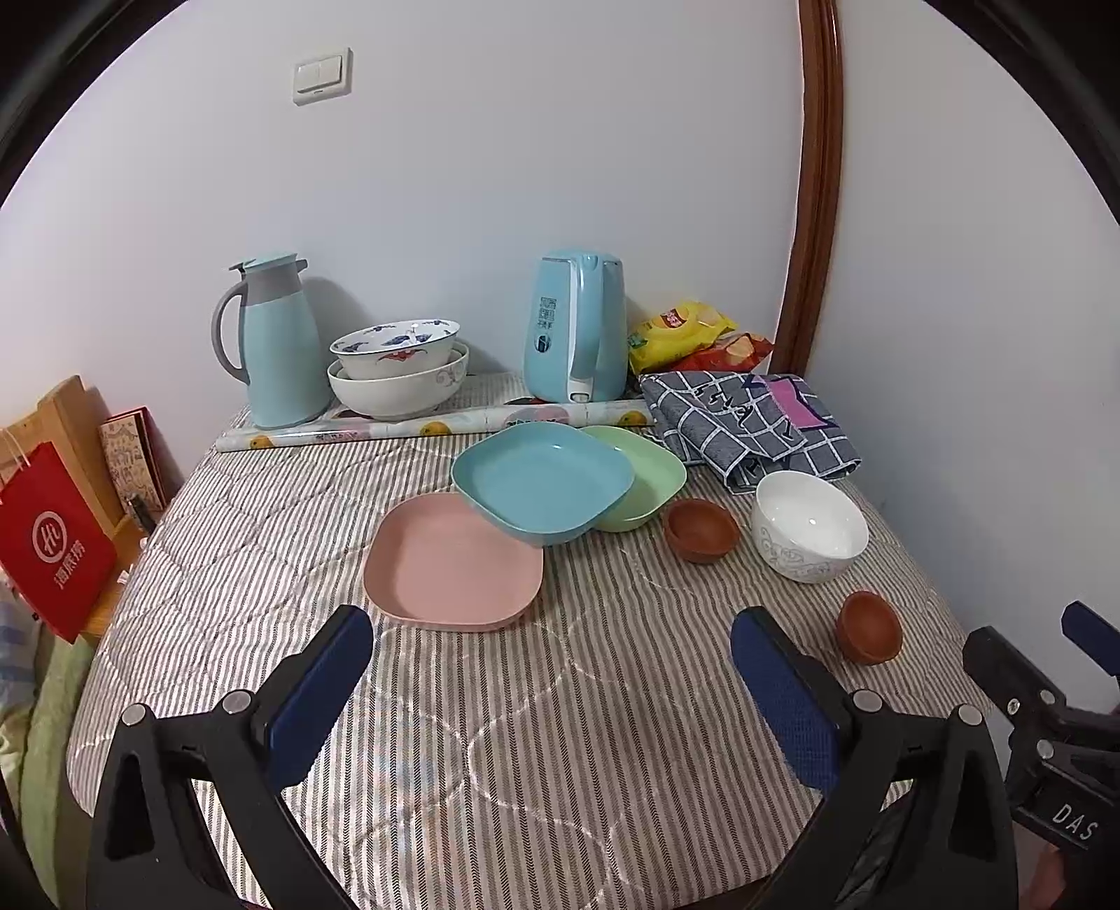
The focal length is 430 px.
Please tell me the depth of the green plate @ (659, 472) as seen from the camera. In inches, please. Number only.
18.1

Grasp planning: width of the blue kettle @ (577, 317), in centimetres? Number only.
13.1

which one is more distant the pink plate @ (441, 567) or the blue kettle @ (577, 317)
blue kettle

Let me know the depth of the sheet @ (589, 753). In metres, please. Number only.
0.238

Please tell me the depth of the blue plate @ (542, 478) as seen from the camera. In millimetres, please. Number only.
403

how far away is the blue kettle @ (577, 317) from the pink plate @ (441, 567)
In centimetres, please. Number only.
30.6

